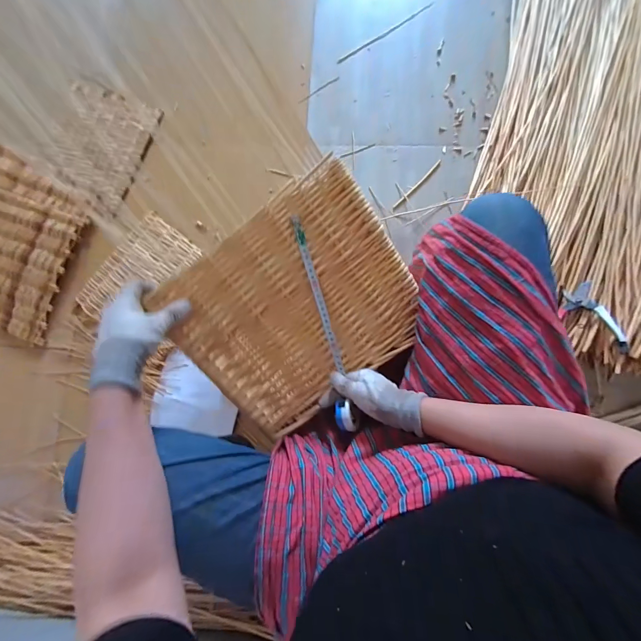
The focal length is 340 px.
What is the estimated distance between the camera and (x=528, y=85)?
86.3 centimetres

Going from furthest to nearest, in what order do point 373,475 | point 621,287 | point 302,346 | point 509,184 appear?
1. point 509,184
2. point 621,287
3. point 302,346
4. point 373,475

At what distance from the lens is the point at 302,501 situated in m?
0.445

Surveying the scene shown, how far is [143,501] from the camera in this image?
13.48 inches

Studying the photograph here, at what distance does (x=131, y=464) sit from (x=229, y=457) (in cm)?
14.2

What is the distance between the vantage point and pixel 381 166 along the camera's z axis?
911 millimetres

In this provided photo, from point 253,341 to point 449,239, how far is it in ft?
1.065

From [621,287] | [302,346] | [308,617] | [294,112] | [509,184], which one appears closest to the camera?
[308,617]

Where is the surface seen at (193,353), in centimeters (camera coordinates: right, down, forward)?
(-18.6, 4.8, 50.1)

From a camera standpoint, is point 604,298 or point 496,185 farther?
point 496,185

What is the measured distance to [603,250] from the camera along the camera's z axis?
767mm

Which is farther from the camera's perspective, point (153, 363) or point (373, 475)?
point (153, 363)

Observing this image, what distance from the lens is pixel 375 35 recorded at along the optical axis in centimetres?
95.4

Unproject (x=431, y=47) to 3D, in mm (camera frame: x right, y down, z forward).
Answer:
(298, -737, 924)

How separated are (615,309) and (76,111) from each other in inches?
59.65

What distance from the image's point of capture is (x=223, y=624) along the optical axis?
71.4 centimetres

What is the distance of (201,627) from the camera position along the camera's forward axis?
691mm

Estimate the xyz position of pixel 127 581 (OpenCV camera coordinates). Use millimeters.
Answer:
(-168, 227, 298)

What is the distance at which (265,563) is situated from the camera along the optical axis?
407mm

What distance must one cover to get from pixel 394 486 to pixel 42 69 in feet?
5.770

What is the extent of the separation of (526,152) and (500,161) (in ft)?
0.207

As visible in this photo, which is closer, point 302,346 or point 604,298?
point 302,346

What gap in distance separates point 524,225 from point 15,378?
1.180 m
